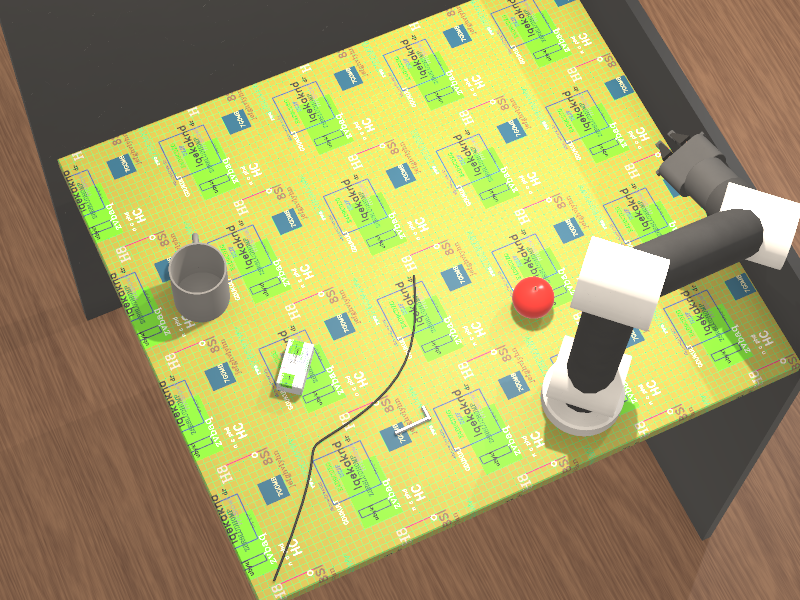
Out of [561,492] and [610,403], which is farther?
[561,492]

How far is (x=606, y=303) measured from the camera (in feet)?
7.986

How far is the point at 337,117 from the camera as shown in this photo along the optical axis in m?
3.154

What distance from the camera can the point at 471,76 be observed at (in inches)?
125.89

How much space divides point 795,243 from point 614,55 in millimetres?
1070

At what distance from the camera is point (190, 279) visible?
301.0 centimetres

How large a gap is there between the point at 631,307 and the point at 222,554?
157.8cm

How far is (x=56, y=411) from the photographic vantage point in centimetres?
388.3

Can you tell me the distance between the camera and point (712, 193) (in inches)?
106.36

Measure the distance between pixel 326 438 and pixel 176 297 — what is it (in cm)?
32.9

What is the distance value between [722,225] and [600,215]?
20.46 inches

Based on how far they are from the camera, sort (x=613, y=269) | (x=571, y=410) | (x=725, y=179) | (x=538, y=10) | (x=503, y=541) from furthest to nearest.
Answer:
(x=503, y=541)
(x=538, y=10)
(x=571, y=410)
(x=725, y=179)
(x=613, y=269)

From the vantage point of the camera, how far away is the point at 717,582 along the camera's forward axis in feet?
12.384

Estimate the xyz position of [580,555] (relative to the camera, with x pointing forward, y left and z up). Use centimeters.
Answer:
(378.9, -37.1, -52.6)

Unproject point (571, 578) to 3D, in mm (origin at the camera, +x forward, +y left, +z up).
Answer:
(3768, -351, -570)

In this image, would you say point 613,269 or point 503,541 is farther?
point 503,541

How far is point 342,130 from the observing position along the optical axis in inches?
123.74
